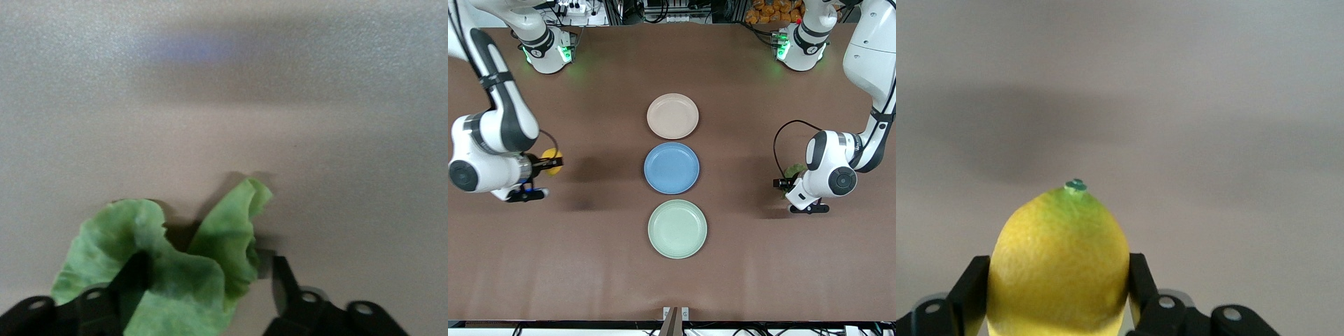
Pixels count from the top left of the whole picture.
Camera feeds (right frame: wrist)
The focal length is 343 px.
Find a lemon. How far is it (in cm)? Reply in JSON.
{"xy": [1059, 270], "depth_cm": 12.4}
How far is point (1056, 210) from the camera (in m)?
0.139
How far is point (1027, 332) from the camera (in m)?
0.121
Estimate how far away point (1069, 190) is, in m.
0.149
